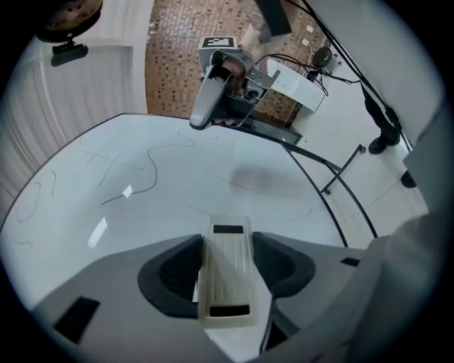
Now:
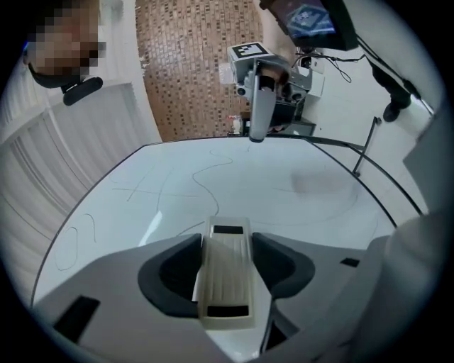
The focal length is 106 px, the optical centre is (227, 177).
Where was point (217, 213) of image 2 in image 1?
[152, 188]
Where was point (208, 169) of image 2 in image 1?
[166, 146]
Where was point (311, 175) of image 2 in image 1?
[267, 176]
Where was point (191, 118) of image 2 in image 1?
[183, 96]
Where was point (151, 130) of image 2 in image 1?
[139, 100]
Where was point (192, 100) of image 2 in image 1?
[188, 79]
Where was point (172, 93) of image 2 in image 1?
[170, 67]
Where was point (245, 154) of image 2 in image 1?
[210, 141]
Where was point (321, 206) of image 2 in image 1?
[263, 208]
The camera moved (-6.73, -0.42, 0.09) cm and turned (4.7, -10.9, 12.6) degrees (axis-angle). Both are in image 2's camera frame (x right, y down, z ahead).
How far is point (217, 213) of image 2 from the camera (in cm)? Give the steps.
Match in image 1: (152, 188)
Lens distortion: too large to triangulate
Estimated depth ≈ 17.0 cm
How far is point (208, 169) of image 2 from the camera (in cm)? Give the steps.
Match in image 1: (166, 146)
Lens distortion: too large to triangulate
Estimated depth ≈ 27.5 cm
